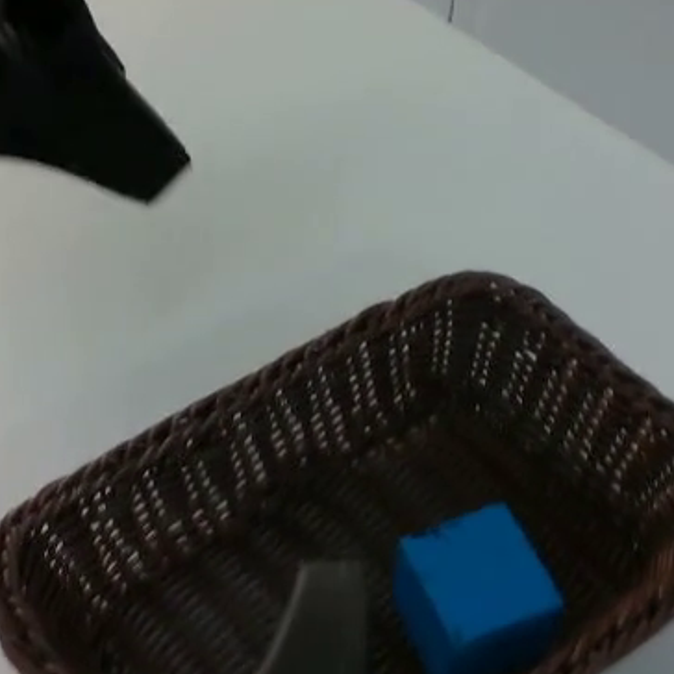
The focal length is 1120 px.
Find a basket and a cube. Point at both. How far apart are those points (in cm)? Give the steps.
Basket: pixel (84, 504), depth ≈ 47.9 cm
Cube: pixel (476, 589), depth ≈ 45.1 cm
Gap across the image ≈ 16.5 cm
Depth gap = 47.9 − 45.1 = 2.8 cm
Distance = √(gap across the image² + depth gap²) = √(16.5² + 2.8²) = 16.7 cm
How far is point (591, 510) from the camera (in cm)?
54.2
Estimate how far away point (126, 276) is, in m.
0.659
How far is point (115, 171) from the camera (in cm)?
35.4
